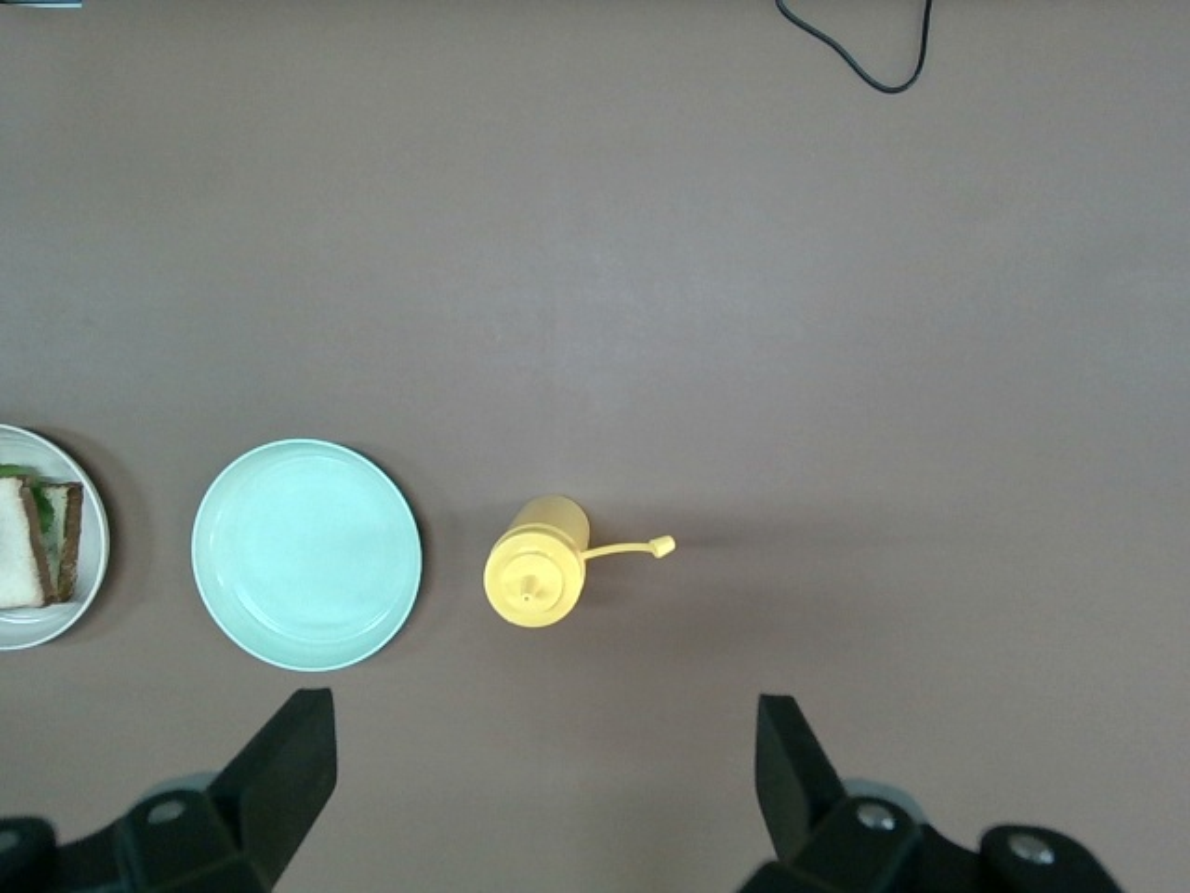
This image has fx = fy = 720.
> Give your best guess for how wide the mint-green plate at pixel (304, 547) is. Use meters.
0.197 m
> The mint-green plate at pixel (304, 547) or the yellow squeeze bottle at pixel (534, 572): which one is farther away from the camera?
the mint-green plate
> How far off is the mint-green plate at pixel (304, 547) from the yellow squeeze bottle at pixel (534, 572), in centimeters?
28.2 cm
